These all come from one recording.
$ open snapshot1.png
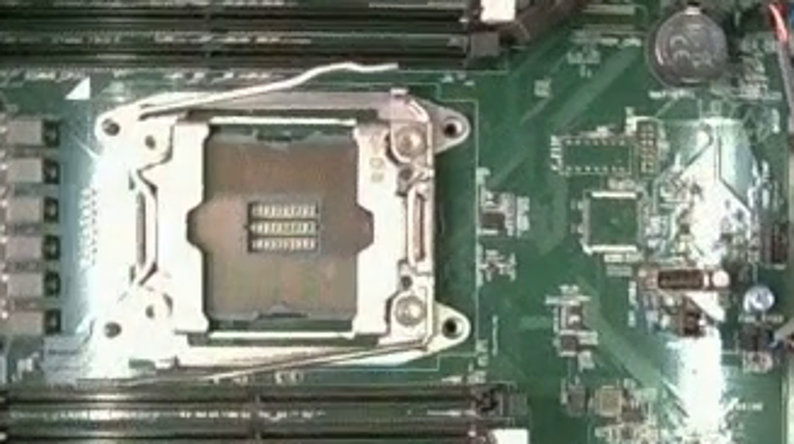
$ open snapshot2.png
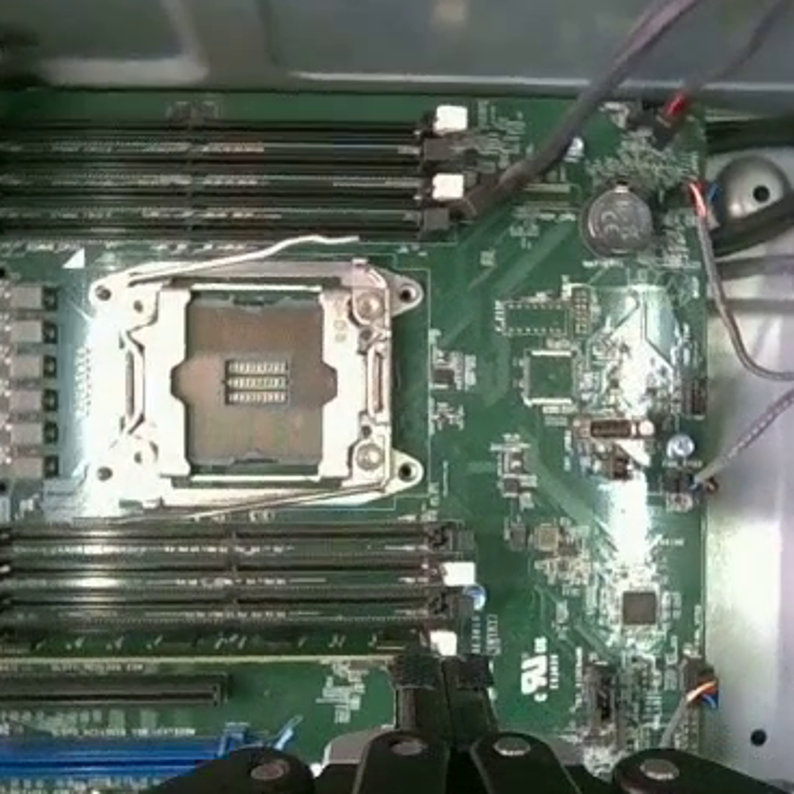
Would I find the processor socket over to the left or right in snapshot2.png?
left
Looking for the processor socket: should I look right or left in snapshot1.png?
left
